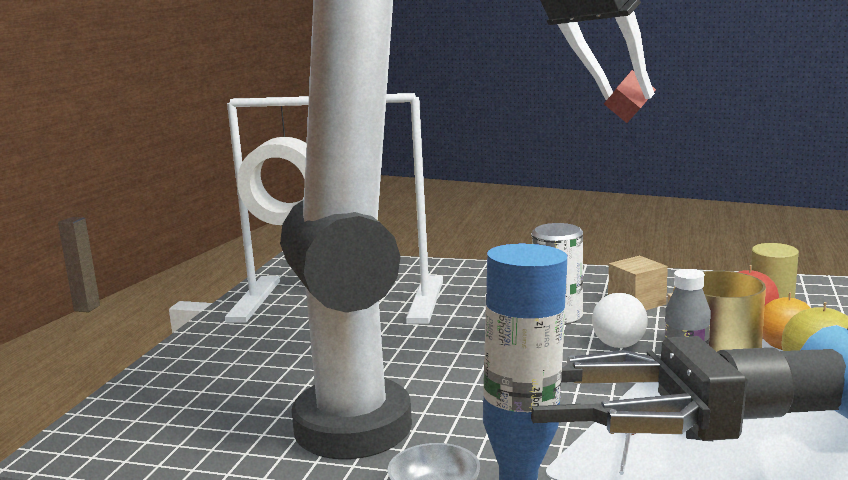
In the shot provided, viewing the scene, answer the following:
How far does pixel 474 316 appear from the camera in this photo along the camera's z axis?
122.5 cm

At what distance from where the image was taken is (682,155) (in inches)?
168.93

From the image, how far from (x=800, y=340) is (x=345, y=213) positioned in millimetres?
514

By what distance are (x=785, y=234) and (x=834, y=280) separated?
8.633ft

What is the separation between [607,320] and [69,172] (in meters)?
2.647

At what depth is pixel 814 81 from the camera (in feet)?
12.891

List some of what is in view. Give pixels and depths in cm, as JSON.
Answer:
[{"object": "block", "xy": [627, 98], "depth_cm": 94.0}]

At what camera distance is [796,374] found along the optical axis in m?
0.718

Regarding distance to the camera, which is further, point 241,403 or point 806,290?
point 806,290

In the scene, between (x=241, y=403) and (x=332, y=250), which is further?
(x=241, y=403)

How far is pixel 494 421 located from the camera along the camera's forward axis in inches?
27.37

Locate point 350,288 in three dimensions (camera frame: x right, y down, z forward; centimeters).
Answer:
(-6.9, 4.5, 84.9)

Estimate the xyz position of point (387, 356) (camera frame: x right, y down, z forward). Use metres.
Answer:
(-0.045, 0.144, 1.118)

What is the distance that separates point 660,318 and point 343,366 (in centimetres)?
49.0

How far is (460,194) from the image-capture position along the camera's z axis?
182.14 inches

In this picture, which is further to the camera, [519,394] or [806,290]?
[806,290]

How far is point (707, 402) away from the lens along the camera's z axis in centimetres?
68.6

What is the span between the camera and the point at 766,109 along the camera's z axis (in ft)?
13.303
